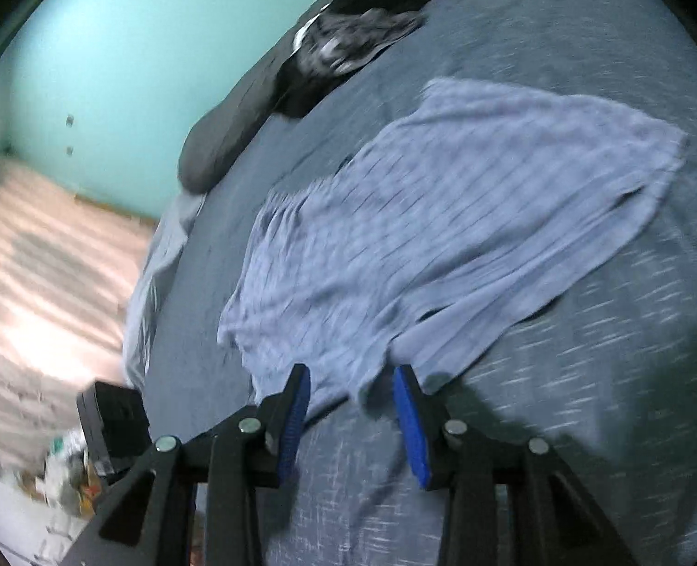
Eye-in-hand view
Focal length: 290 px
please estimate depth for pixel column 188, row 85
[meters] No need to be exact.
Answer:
0.96 meters
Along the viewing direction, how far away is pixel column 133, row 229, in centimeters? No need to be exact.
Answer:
171 centimeters
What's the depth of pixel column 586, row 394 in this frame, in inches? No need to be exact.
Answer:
3 inches
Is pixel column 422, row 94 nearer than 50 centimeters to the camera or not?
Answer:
yes
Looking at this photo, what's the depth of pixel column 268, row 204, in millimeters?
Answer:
426 millimeters
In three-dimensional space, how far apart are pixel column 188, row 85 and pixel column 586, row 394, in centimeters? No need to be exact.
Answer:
158 centimeters
